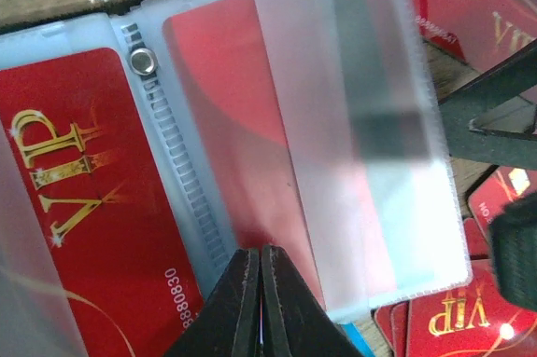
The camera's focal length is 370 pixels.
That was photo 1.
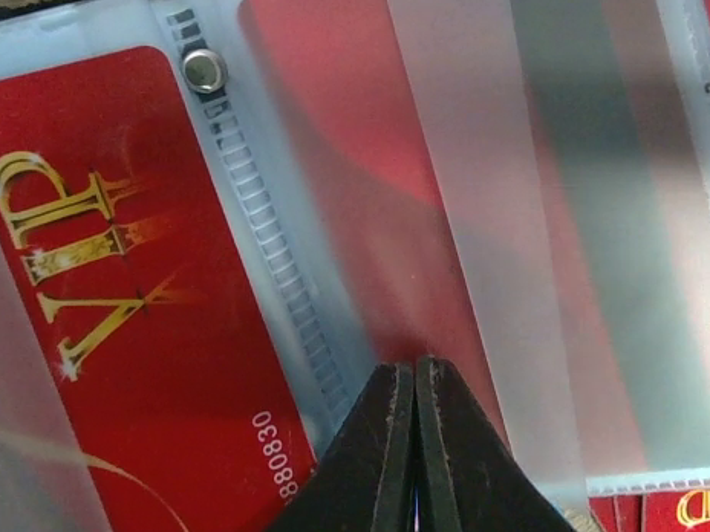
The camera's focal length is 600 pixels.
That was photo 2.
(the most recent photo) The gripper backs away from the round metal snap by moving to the right.
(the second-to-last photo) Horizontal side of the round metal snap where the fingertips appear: right
